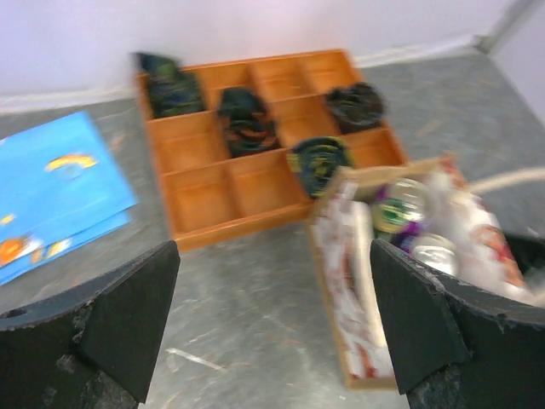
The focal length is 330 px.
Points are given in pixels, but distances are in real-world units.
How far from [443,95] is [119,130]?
573 millimetres

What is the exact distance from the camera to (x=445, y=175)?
14.24 inches

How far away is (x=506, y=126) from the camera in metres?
0.623

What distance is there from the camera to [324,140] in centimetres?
45.7

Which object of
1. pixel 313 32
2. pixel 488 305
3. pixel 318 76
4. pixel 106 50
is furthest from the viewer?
pixel 318 76

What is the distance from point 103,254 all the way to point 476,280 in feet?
1.402

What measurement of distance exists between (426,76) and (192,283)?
576 mm

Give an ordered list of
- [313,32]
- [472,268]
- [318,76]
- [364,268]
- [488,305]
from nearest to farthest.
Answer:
[488,305]
[364,268]
[472,268]
[313,32]
[318,76]

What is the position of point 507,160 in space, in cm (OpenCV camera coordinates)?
(40.9, -7.7, 58.6)

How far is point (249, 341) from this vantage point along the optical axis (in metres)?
0.388

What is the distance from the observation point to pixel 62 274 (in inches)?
15.11

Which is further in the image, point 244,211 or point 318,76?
point 318,76

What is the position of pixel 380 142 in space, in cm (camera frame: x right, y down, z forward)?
(16.1, -9.6, 52.1)

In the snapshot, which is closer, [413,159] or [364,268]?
[364,268]

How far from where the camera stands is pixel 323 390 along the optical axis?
379 millimetres

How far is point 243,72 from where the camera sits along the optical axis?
1.701 feet

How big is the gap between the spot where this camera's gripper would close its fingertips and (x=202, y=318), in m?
0.281

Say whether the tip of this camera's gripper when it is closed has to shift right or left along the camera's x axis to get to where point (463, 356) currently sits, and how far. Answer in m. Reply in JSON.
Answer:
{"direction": "right", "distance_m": 0.044}

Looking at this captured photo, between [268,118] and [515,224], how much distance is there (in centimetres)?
43.0

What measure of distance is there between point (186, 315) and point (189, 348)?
0.036 m

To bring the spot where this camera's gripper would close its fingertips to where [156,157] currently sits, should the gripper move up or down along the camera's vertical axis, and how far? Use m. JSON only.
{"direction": "up", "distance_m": 0.078}

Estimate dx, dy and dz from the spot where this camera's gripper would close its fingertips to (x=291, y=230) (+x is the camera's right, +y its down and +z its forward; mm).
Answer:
(21, 17, 308)

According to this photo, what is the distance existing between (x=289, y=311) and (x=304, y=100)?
1.011ft

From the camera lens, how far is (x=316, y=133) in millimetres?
530

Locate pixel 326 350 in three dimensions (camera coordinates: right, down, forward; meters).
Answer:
(0.058, 0.176, 0.398)

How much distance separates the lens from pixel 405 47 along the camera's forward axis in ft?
2.113

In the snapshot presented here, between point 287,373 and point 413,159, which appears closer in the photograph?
point 287,373
